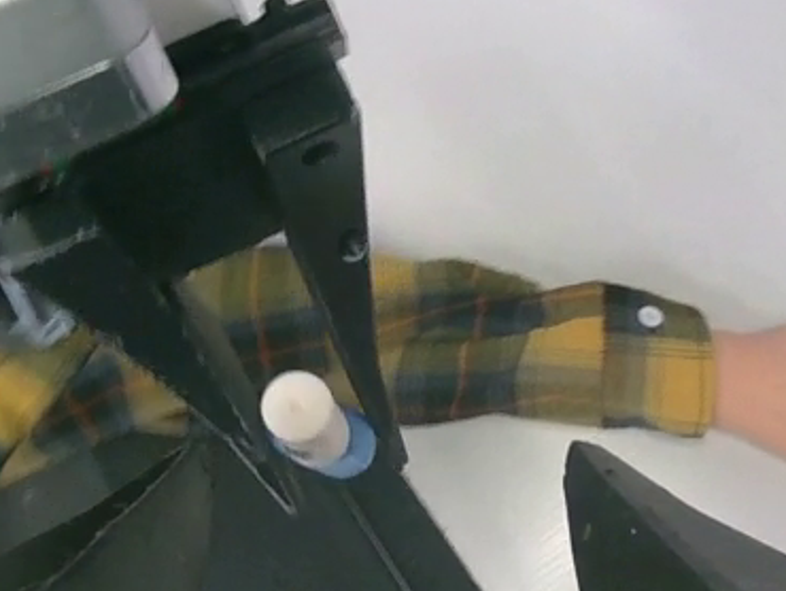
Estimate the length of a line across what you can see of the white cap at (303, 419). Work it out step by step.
Physical span ≈ 1.5 cm
Opposite edges: (274, 436), (335, 402)
Apparent span = √((335 - 274)² + (436 - 402)²) = 70 px
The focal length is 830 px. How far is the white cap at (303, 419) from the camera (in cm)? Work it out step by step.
Depth = focal length × physical span / apparent span = 830 × 1.5 / 70 = 17.8 cm
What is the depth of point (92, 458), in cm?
54.1
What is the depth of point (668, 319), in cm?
43.4
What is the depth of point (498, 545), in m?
0.47
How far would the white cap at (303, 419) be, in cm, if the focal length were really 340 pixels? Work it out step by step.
Depth = focal length × physical span / apparent span = 340 × 1.5 / 70 = 7.3 cm
